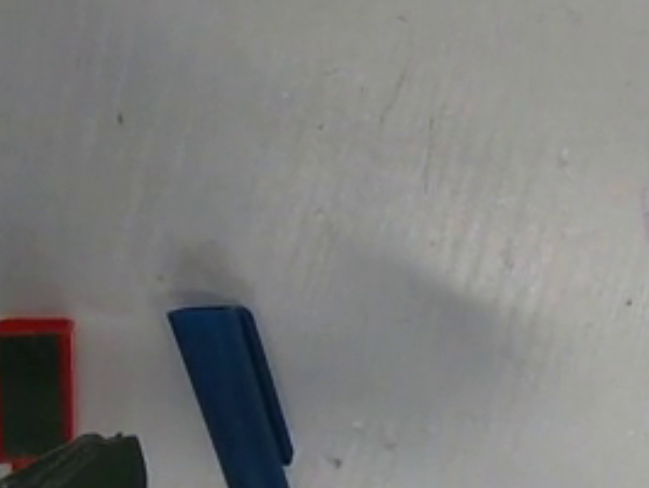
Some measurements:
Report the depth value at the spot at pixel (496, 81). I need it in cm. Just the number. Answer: 18.1
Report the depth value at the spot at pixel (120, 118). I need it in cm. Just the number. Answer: 17.1
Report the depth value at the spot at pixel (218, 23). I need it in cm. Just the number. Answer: 17.2
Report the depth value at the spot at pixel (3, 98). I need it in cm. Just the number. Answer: 16.7
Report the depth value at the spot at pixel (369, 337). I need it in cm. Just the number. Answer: 18.3
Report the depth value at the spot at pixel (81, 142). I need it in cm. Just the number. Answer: 17.0
